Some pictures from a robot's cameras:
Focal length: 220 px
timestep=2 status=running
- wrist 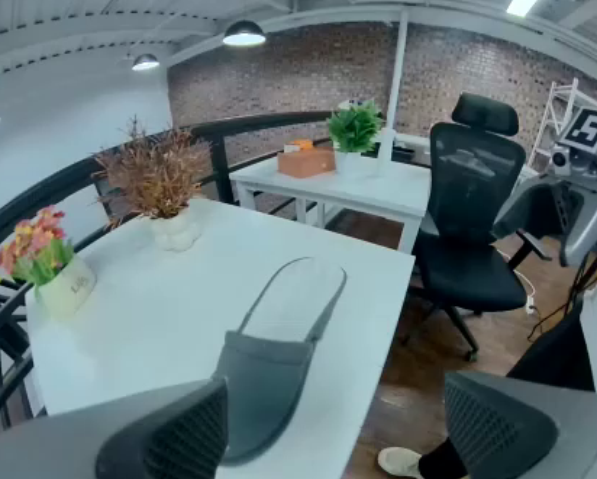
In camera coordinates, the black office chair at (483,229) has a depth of 95 cm.
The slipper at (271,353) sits 26 cm from the camera.
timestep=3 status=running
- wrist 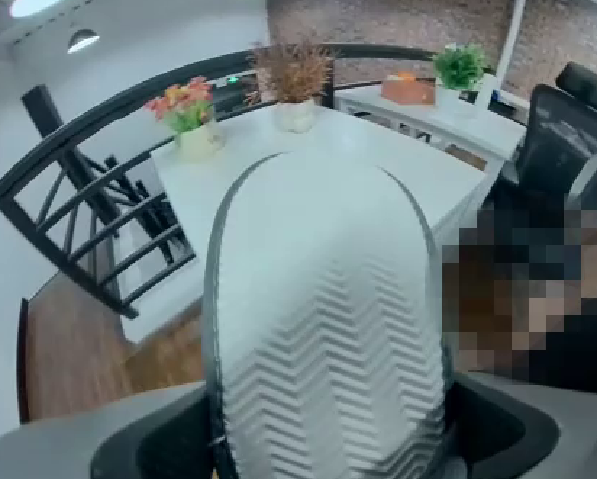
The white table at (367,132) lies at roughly 54 cm from the camera.
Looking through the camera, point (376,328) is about 7 cm away.
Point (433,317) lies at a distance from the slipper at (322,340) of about 4 cm.
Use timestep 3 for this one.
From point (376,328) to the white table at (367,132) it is 58 cm.
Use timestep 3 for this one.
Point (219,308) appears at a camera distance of 7 cm.
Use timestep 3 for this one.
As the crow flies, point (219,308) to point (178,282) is 141 cm.
